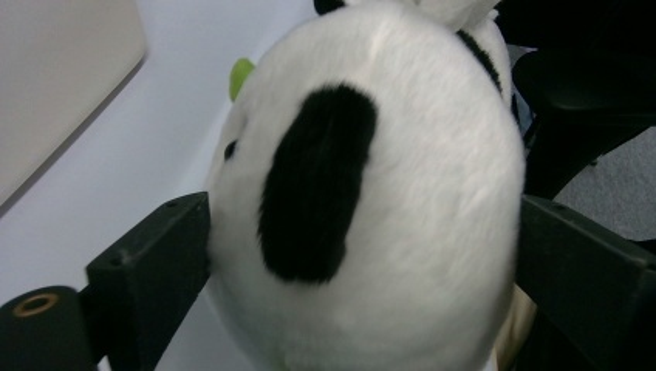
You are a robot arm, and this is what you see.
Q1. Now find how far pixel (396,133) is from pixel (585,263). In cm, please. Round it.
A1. Between pixel (585,263) and pixel (396,133), the distance is 5 cm.

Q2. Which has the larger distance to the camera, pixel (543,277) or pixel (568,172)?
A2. When pixel (543,277) and pixel (568,172) are compared by camera distance, the farther is pixel (568,172).

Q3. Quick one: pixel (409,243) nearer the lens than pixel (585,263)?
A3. No

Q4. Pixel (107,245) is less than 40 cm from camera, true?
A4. Yes

